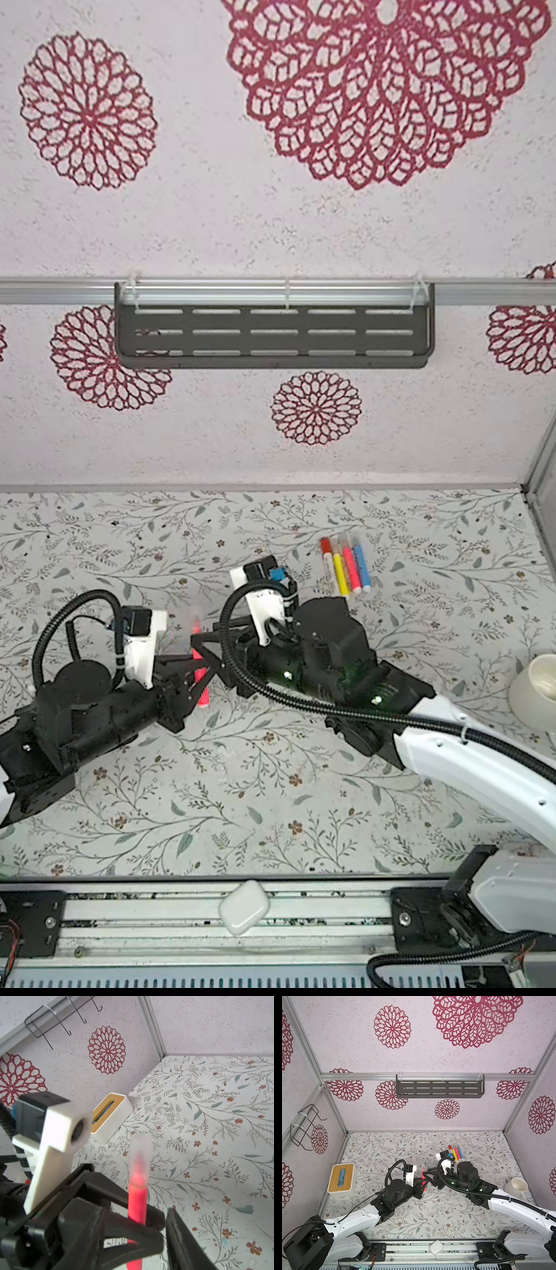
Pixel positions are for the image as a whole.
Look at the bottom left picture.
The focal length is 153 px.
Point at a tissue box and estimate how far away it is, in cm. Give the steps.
Location: (109, 1115)
Edges: (91, 1137), (125, 1095)
Apparent size = √((125 - 91)² + (1137 - 1095)²) = 54 px
True size ≈ 18.2 cm
Distance from the camera = focal length · true size / apparent size = 153 · 18.2 / 54 = 51.6 cm
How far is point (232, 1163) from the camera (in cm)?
30.7
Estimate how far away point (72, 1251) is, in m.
0.062
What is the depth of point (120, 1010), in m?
0.619
